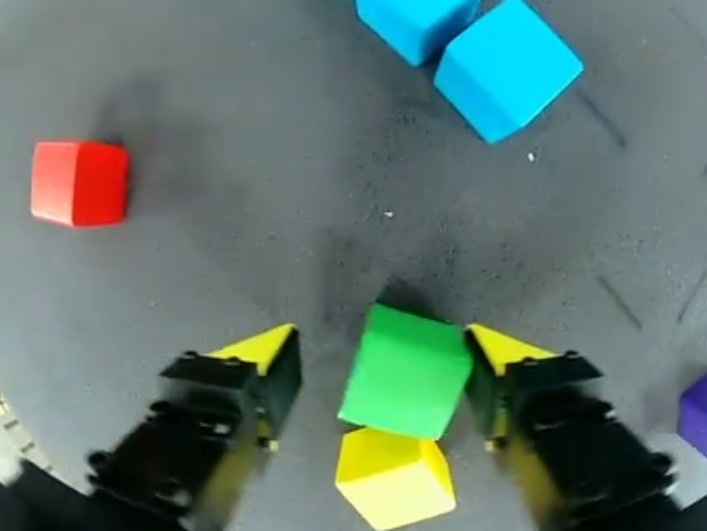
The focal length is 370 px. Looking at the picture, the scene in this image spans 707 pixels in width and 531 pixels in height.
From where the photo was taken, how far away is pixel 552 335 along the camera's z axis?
0.118 m

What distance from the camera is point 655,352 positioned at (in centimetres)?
11.5

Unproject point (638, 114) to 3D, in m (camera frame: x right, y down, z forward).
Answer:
(0.108, -0.053, 0.100)

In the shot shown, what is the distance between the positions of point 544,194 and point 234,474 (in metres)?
0.120

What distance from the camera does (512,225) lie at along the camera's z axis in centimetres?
11.3

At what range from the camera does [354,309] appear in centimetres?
12.3

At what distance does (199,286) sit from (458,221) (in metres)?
0.095

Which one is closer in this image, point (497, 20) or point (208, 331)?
point (497, 20)

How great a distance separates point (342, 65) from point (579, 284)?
11.4cm

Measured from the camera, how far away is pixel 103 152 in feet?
0.361

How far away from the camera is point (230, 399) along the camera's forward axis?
0.073 metres

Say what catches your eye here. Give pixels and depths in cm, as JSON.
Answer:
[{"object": "green cube", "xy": [404, 373], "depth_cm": 9.2}, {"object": "yellow cube", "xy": [392, 477], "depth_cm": 9.9}]

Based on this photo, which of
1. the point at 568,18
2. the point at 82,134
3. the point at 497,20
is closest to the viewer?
the point at 497,20

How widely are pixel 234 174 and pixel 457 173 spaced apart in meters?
0.075

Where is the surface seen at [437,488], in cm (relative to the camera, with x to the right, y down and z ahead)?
(2.4, 7.2, 10.0)

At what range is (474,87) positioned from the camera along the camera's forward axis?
84mm

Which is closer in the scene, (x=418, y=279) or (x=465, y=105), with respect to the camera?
(x=465, y=105)

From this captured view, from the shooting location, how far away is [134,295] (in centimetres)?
13.3
